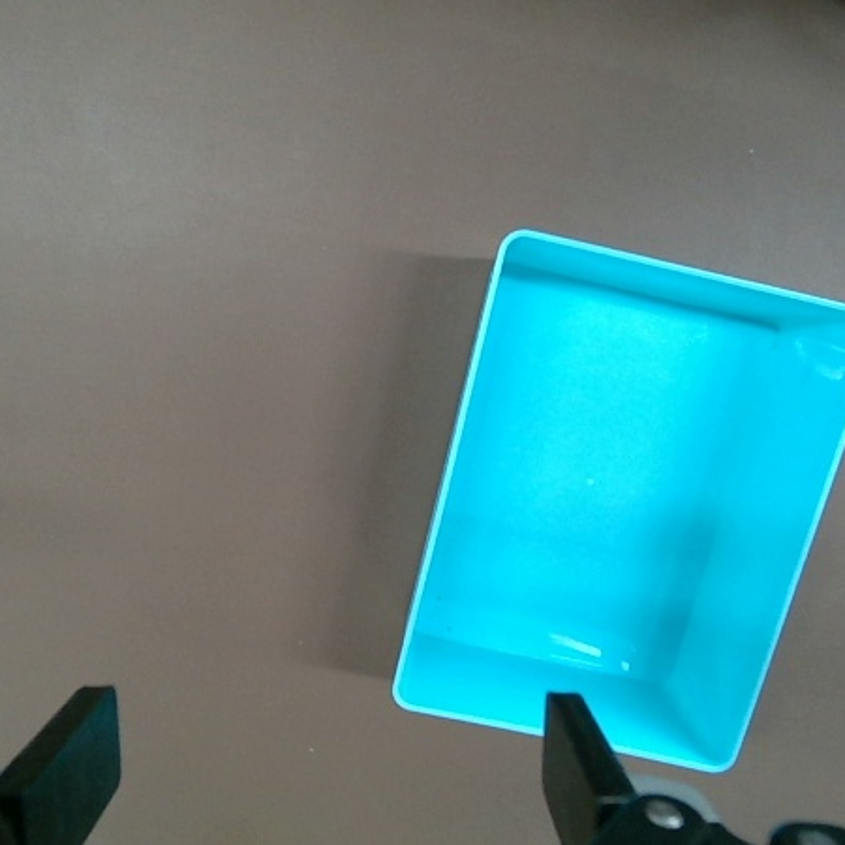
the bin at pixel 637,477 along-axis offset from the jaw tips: 39.5 centimetres
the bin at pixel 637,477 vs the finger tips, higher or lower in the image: higher
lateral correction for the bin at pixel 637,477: right
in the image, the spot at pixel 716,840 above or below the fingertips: below
